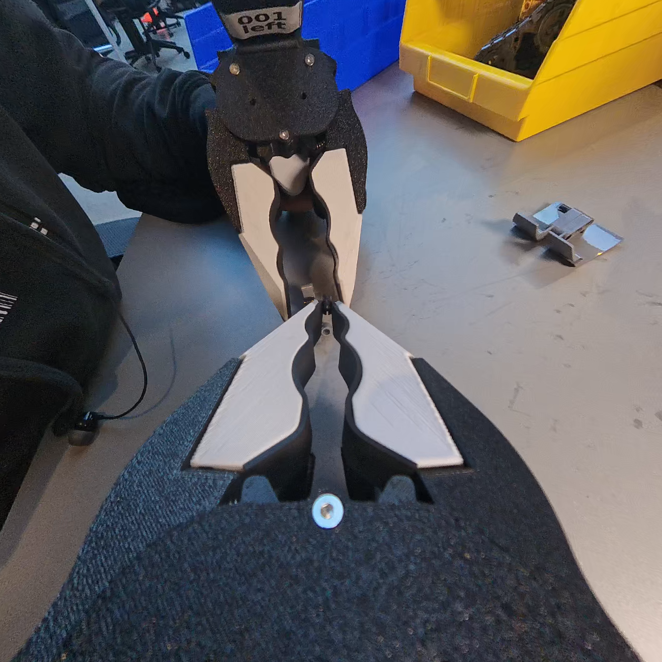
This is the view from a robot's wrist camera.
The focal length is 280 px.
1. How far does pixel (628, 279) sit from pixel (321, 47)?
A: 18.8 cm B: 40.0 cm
B
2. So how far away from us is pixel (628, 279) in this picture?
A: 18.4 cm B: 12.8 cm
A
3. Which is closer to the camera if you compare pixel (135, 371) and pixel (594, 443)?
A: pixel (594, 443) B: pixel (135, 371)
A
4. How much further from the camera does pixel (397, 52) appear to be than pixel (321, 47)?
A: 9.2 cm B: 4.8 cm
A
